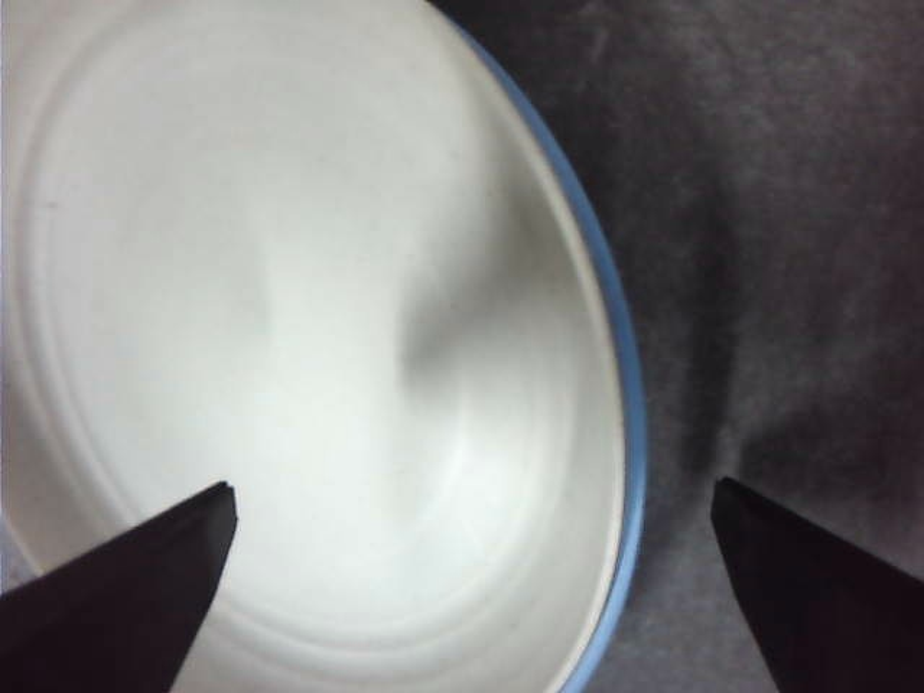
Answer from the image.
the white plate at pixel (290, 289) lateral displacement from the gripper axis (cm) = 4.8 left
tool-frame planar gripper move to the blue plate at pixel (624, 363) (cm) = 2.8 right and 2.4 up
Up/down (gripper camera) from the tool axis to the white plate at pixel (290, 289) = up
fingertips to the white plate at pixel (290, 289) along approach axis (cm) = 5.6
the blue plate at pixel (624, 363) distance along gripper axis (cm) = 1.0
